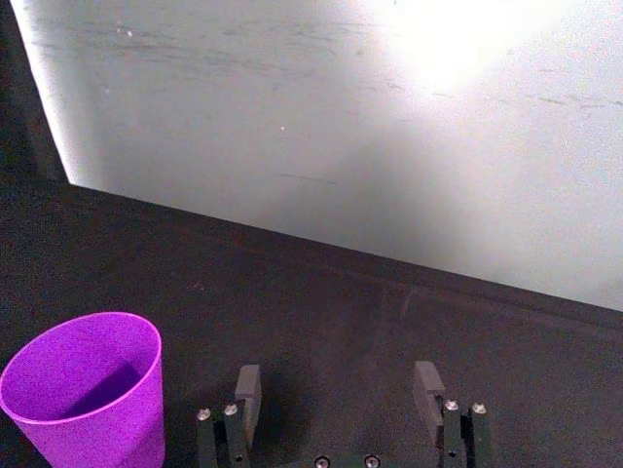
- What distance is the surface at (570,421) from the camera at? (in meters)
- The picture puts the surface at (570,421) at a depth of 0.262 metres.
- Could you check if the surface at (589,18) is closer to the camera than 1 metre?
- yes
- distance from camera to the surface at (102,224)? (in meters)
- From the lens, the surface at (102,224) is about 0.445 metres away.
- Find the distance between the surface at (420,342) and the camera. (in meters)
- From the look of it, the surface at (420,342) is 0.313 metres from the camera.
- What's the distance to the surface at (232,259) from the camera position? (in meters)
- The surface at (232,259) lies at roughly 0.396 metres from the camera.
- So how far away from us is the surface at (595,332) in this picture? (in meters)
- The camera is separated from the surface at (595,332) by 0.330 metres.
